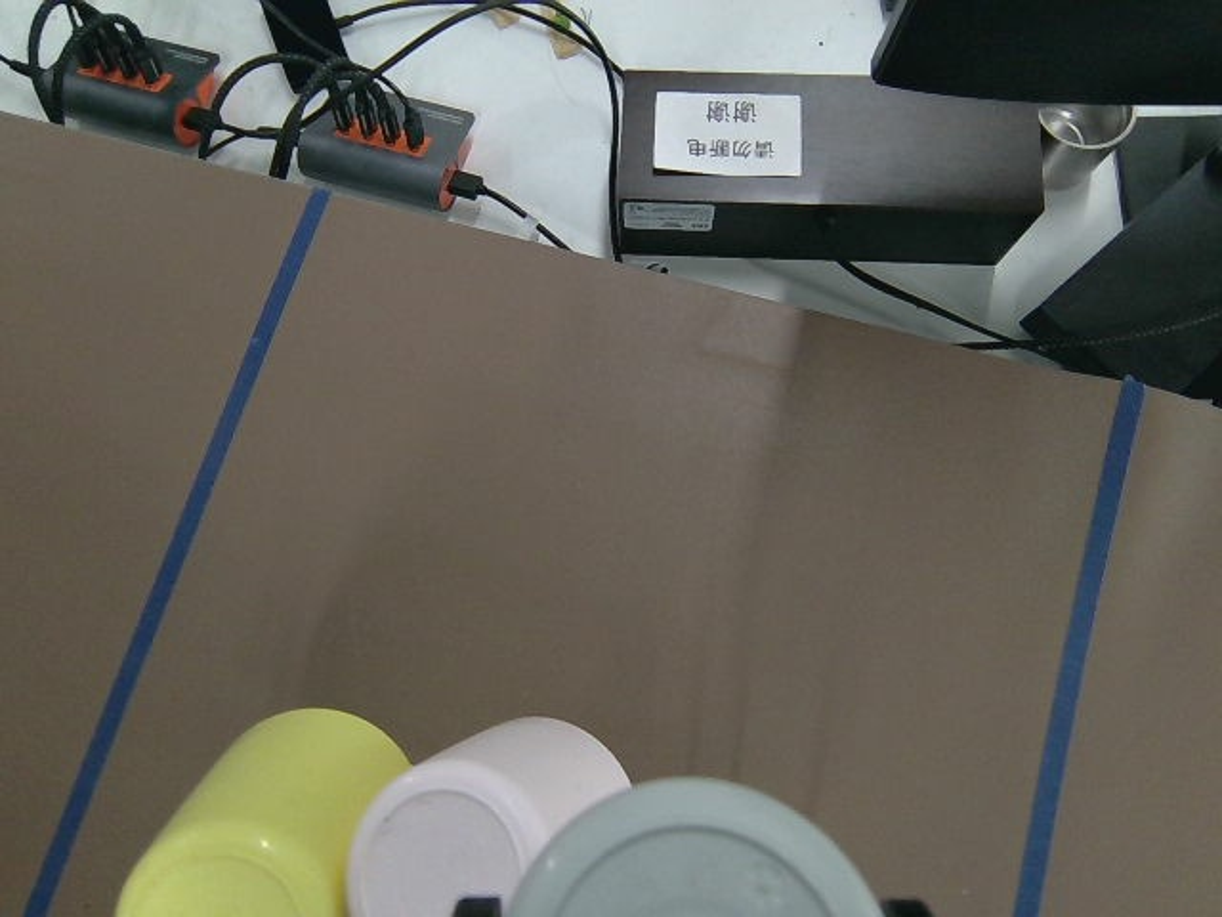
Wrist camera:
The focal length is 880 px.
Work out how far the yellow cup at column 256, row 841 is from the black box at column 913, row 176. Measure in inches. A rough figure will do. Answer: Roughly 17 in in a straight line.
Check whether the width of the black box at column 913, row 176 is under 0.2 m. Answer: yes
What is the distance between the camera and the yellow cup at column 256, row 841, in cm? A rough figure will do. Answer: The camera is 23 cm from the yellow cup at column 256, row 841.
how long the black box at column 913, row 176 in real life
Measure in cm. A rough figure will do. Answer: Around 23 cm long.
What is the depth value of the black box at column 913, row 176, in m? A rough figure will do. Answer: The depth is 0.47 m.
